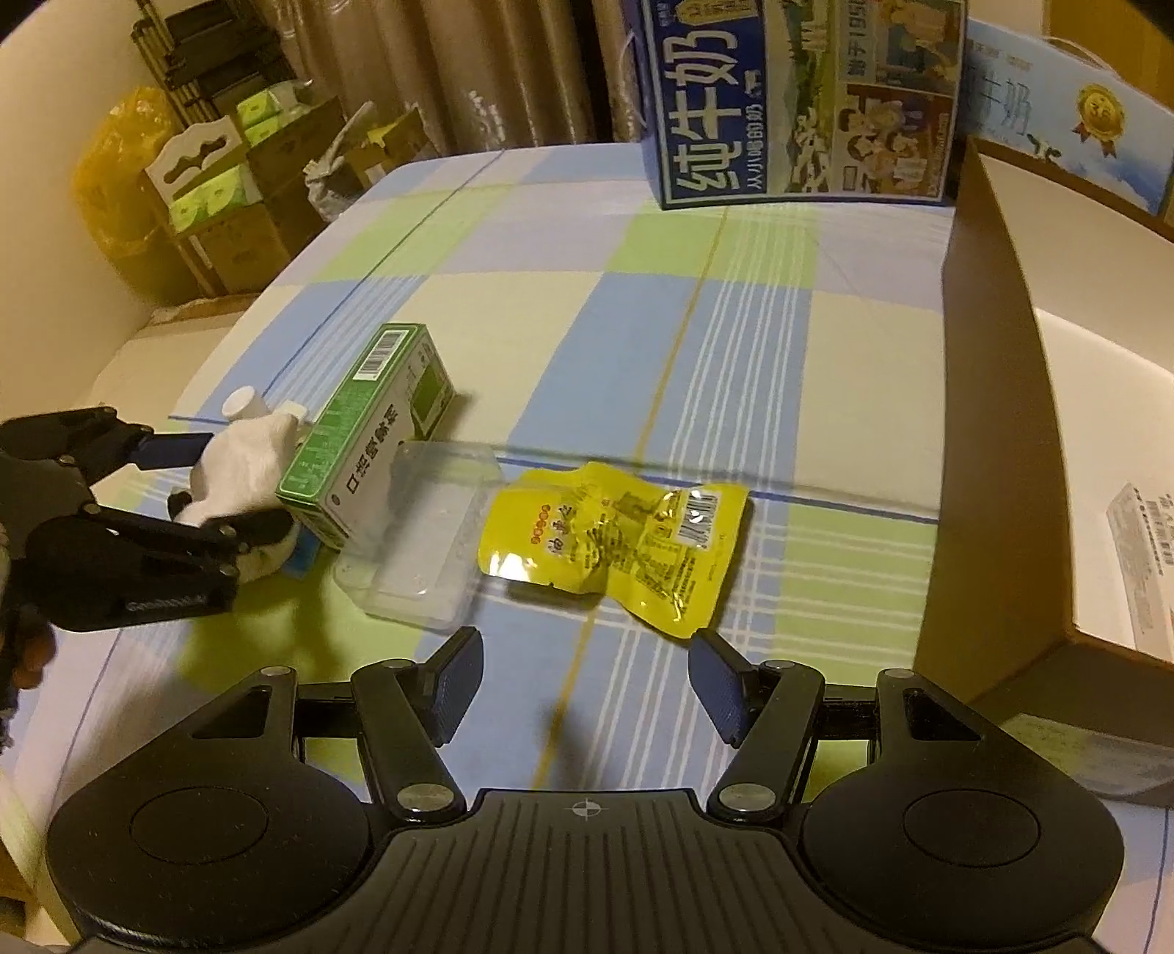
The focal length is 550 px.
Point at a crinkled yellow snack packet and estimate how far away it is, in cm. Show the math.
Pixel: (593, 528)
Endpoints: (497, 495), (728, 568)
Apparent size = √((728 - 497)² + (568 - 495)²) = 242 px
Actual size ≈ 10.3 cm
Depth = focal length × actual size / apparent size = 550 × 10.3 / 242 = 23.4 cm
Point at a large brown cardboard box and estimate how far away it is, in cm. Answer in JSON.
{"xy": [1041, 425], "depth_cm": 11.2}
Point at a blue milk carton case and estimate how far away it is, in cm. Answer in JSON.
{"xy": [764, 100], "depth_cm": 32.1}
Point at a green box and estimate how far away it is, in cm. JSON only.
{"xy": [393, 395], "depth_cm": 25.7}
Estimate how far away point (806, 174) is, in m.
0.374
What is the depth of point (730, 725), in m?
0.100
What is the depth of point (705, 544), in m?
0.227
